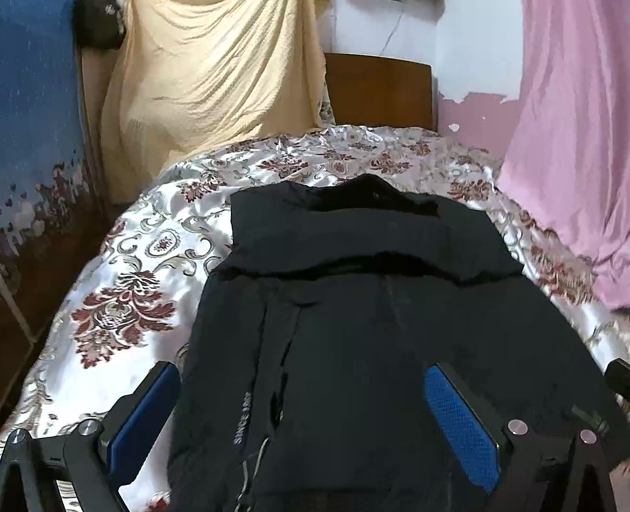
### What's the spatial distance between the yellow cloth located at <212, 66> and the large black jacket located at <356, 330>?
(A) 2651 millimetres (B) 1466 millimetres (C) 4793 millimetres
B

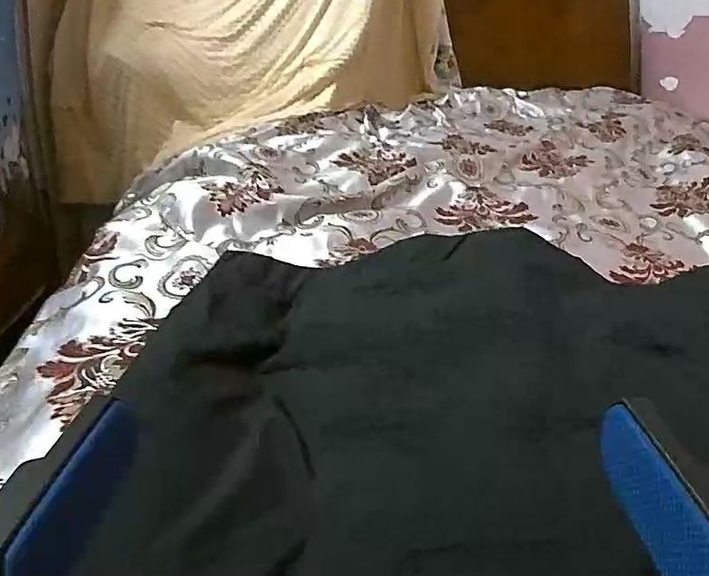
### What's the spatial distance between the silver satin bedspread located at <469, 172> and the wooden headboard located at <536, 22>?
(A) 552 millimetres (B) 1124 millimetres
B

